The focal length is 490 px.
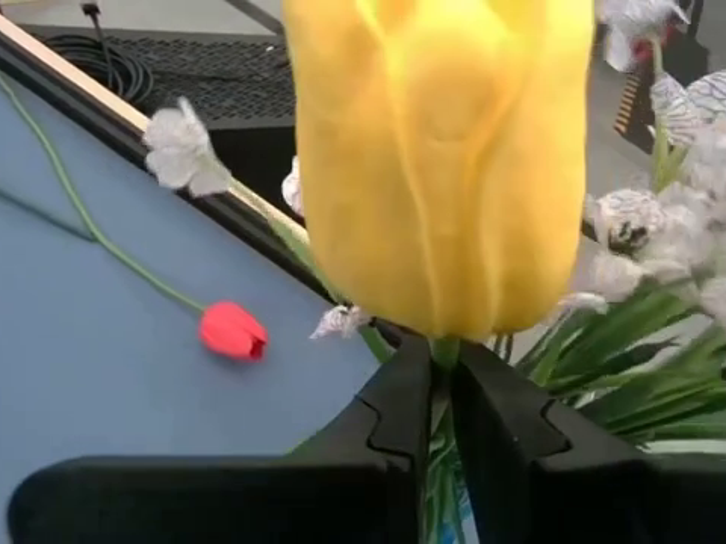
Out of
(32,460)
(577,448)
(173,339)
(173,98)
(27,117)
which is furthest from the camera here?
(173,98)

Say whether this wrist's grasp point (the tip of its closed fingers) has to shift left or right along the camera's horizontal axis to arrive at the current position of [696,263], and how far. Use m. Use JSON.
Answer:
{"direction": "right", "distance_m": 0.069}

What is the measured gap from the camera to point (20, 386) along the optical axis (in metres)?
0.310

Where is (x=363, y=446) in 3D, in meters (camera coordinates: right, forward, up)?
(0.000, 0.061, -0.022)

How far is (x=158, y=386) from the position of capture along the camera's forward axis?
331 mm

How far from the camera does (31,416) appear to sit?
0.303m

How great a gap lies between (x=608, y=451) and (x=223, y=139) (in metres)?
0.850

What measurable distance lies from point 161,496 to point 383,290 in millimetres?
61

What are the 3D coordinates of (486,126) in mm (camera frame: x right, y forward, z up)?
(20, 77, 23)

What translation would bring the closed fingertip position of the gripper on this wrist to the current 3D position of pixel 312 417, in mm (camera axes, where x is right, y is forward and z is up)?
(-53, 238, -83)

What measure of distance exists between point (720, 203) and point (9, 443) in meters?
0.363

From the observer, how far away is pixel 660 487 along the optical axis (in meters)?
0.033

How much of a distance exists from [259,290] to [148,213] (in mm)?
107

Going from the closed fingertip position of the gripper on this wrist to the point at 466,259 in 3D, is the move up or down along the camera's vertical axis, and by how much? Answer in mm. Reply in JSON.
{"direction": "up", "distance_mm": 22}

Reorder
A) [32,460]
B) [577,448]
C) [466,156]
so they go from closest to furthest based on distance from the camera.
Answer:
[577,448] → [466,156] → [32,460]

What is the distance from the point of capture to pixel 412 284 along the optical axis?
3.55 inches

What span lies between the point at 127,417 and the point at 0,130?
0.256 m

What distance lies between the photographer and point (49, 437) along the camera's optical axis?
0.983 ft

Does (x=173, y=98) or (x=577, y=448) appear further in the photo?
(x=173, y=98)

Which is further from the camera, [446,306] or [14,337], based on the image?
[14,337]

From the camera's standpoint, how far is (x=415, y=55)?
0.076 m

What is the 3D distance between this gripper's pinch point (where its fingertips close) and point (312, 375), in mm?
266

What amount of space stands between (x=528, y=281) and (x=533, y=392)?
0.023 meters

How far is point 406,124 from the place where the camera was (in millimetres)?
79

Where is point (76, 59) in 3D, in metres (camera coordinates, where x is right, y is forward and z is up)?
(-0.427, 0.757, 0.318)

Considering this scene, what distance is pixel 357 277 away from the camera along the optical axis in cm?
9.3

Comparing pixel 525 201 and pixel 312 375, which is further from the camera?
pixel 312 375
